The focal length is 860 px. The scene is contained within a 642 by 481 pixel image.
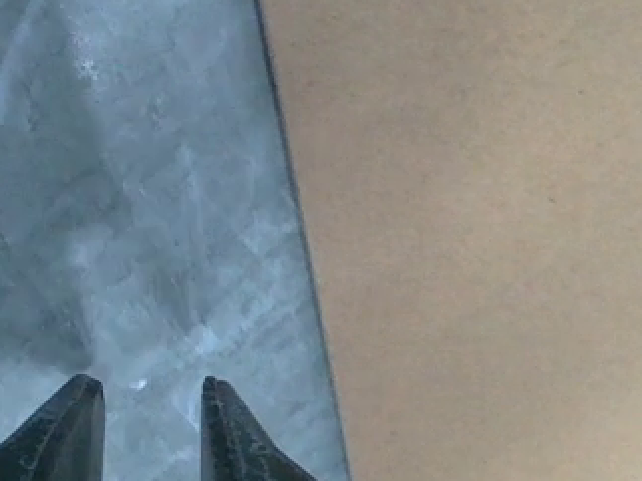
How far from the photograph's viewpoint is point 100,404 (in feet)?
0.46

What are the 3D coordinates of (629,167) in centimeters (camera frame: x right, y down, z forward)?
(5.9, -1.4, 17.9)

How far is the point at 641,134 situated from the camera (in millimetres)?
175

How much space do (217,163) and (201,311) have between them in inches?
1.16

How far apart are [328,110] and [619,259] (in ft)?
0.29

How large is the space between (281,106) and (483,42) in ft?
0.12

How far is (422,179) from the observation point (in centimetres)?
15.6

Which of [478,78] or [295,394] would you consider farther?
[295,394]

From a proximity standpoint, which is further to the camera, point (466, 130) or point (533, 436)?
point (533, 436)

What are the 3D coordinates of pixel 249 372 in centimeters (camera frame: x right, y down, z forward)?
(-1.4, 2.6, 16.6)

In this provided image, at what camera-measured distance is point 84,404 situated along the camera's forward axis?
0.406 feet

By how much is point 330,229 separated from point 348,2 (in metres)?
0.04

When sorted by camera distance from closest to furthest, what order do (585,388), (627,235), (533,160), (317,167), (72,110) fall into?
(72,110), (317,167), (533,160), (627,235), (585,388)

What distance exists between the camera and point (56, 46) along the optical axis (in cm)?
11.5

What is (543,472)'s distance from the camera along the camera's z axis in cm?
23.5

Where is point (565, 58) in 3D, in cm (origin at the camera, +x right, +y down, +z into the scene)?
(4.0, -3.1, 15.6)

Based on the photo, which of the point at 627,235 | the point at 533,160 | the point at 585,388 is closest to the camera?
the point at 533,160

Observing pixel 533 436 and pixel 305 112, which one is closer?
pixel 305 112

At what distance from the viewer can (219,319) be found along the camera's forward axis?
15.4 centimetres

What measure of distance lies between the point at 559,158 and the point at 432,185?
1.05 inches

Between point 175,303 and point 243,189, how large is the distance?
0.02 meters

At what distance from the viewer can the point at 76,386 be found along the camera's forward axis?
0.13m

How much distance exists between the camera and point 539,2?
14.6 cm
